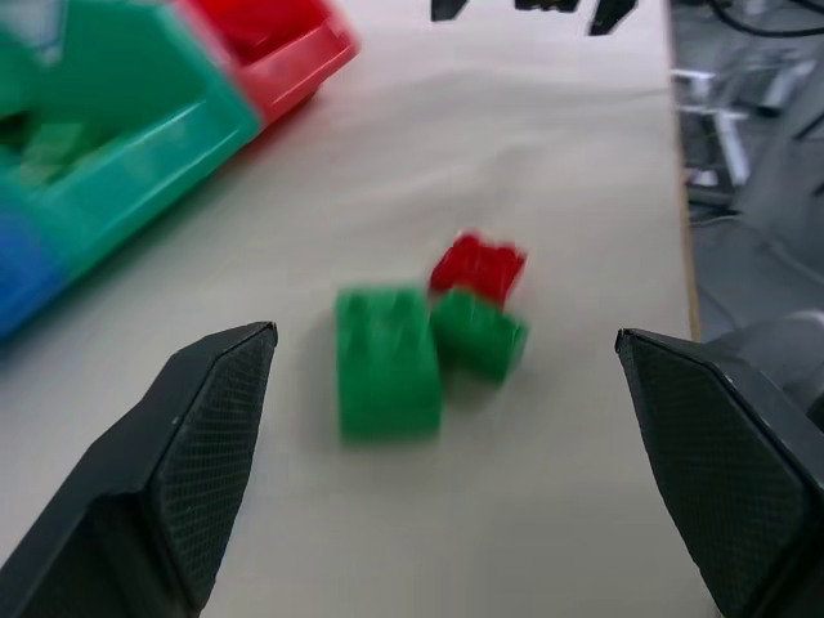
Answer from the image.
check: width of the green block @ (388,357) < 14 millimeters? Format: JSON

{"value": false}

Taking depth into account, what's the distance between the red block @ (482,267) and the green block @ (388,357) in mm? Format: JSON

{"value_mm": 61}

please estimate depth for the red block @ (482,267)
(in mm) Format: JSON

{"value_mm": 198}

